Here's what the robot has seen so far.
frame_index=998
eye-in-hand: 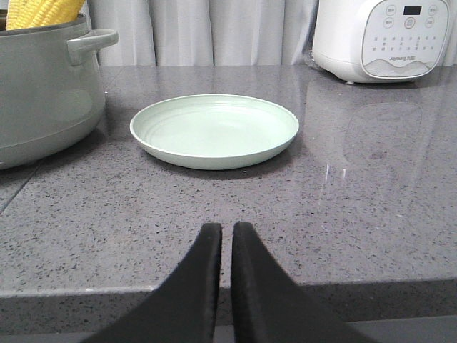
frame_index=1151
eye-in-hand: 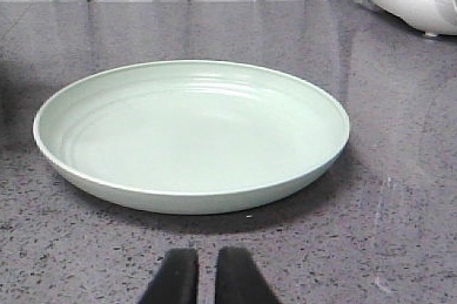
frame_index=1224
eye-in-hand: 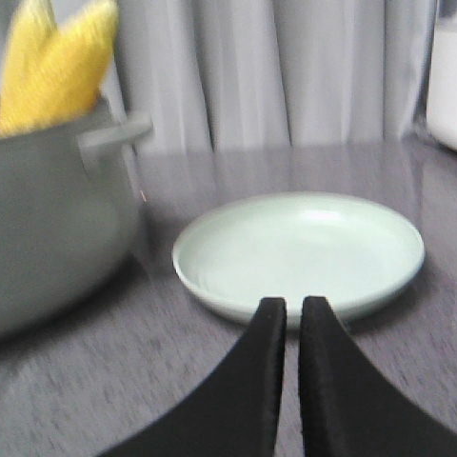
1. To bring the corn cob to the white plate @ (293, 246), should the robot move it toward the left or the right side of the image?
right
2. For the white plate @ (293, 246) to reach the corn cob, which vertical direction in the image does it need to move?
up
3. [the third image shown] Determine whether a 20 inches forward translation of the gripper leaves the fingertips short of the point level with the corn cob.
No.
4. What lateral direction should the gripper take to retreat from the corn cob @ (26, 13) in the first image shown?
right
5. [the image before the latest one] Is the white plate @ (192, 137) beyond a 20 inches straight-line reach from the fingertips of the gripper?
No.
